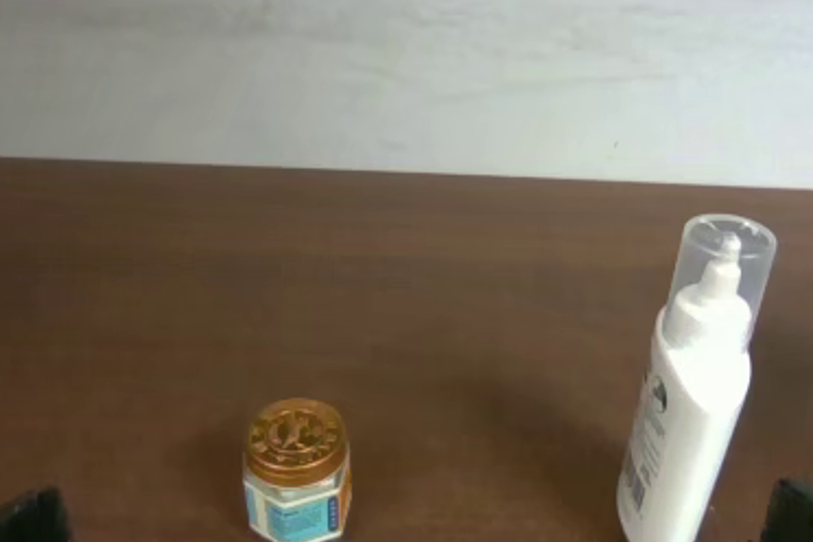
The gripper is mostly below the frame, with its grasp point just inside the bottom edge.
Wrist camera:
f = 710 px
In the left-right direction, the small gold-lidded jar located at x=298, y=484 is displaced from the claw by 0.047 meters left.
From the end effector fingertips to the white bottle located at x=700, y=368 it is 0.172 meters.
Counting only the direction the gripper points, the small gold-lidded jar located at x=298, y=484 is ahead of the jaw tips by 0.133 meters.
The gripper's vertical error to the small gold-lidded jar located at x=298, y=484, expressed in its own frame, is 0.117 meters down.
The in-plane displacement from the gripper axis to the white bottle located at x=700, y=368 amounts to 0.093 meters right and 0.062 meters down.
